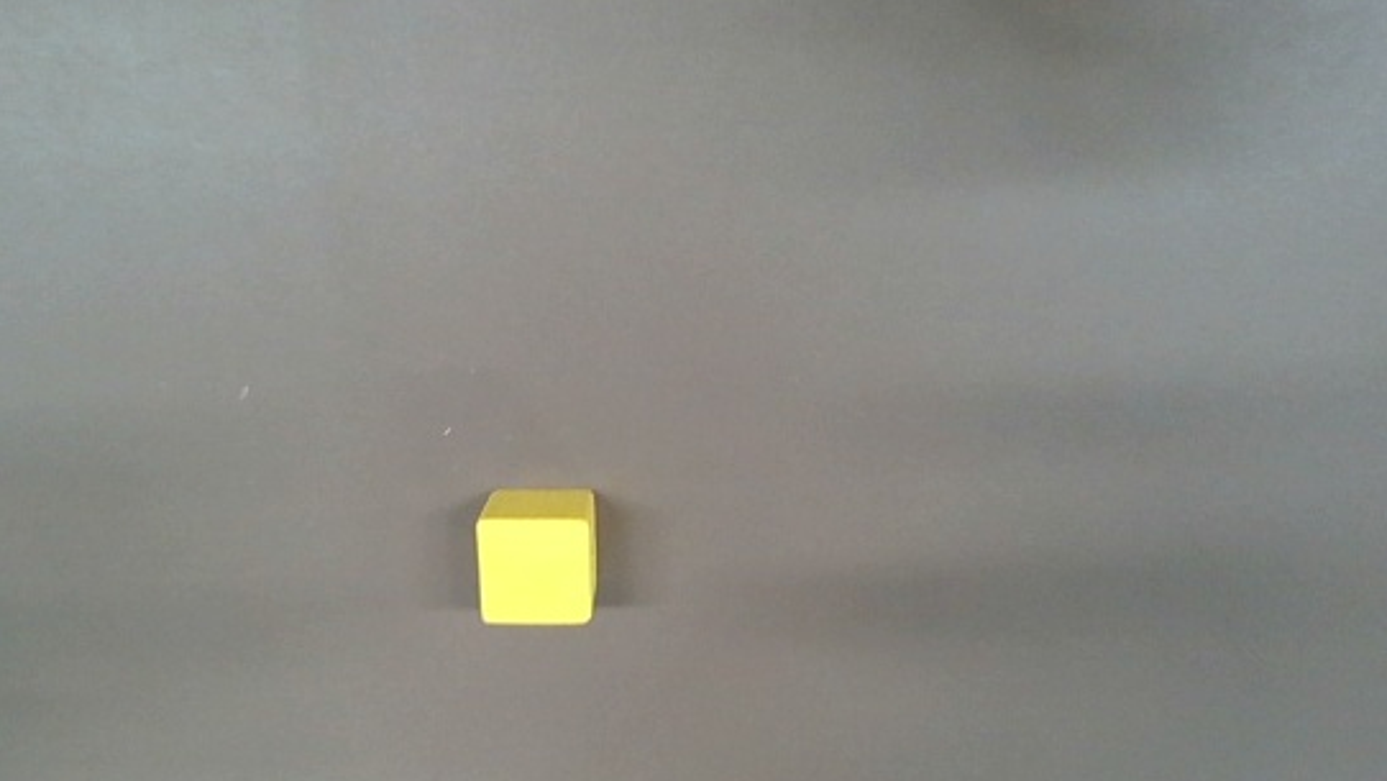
How much jaw opening does the small bright yellow cube require?

Around 5.0 centimetres

